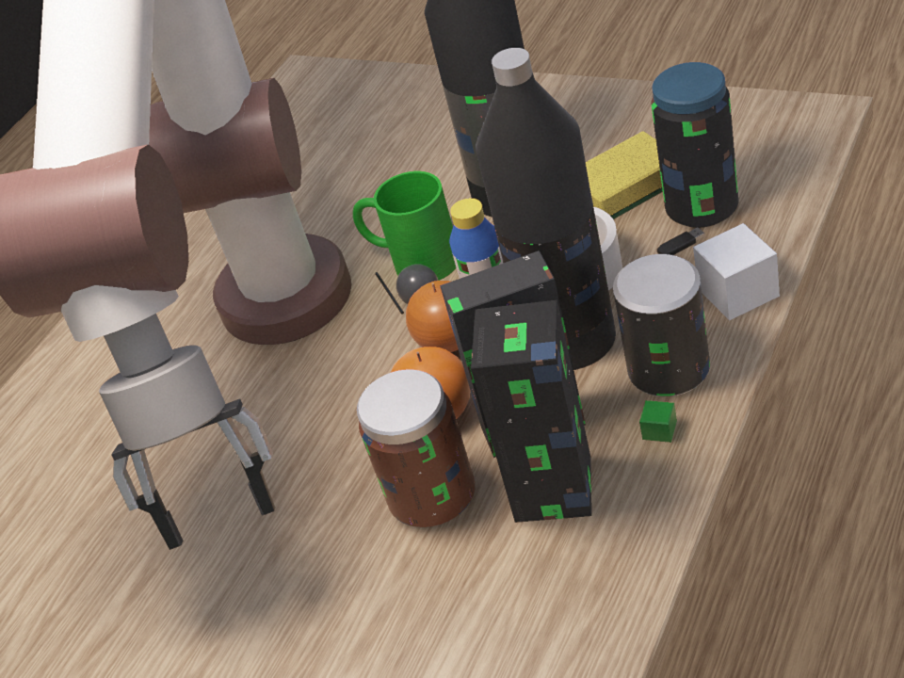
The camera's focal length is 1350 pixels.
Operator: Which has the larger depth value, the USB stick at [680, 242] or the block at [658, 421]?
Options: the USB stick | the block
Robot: the USB stick
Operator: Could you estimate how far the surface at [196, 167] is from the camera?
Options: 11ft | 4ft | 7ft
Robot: 4ft
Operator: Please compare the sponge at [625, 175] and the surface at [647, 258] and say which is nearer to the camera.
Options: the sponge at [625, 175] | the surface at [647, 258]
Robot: the surface at [647, 258]
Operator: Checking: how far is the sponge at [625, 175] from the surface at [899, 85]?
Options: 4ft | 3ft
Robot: 4ft
